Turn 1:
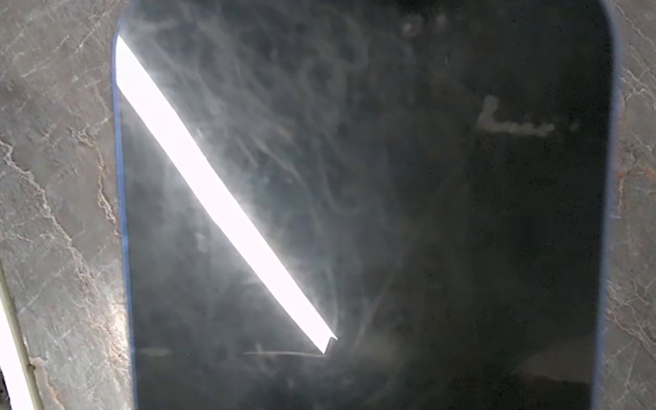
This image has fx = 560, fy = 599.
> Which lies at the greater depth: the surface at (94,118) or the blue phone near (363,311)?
The surface at (94,118).
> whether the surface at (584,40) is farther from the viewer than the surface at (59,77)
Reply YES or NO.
NO.
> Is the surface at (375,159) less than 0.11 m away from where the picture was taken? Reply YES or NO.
YES.
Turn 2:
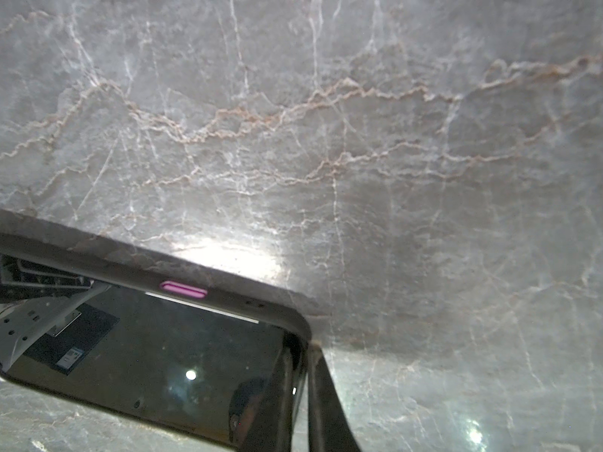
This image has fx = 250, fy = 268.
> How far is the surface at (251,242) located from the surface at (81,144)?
About 0.071 m.
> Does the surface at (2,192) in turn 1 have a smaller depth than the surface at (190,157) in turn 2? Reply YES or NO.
NO.
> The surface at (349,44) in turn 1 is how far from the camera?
About 0.080 m.
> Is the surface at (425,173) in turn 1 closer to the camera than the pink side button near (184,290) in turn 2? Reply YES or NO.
YES.
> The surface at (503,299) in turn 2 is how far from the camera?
About 0.087 m.
